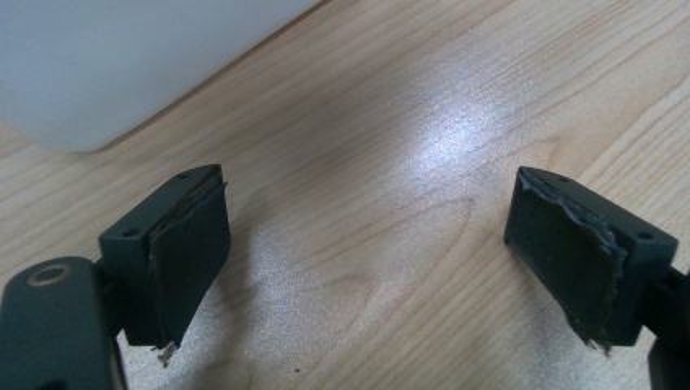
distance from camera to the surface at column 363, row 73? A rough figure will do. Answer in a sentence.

The camera sees the surface at column 363, row 73 at a depth of 5 inches.

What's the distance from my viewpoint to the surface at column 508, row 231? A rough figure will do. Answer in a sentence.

The surface at column 508, row 231 has a depth from the camera of 4 inches.

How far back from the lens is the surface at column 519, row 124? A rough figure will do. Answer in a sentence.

The camera is separated from the surface at column 519, row 124 by 5 inches.

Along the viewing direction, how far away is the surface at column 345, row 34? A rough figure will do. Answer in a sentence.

The surface at column 345, row 34 has a depth from the camera of 5 inches.

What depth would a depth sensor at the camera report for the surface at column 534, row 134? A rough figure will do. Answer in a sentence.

Relative to the camera, the surface at column 534, row 134 sits at a depth of 5 inches.

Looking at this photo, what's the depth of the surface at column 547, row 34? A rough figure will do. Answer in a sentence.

From where the picture was taken, the surface at column 547, row 34 is about 5 inches away.

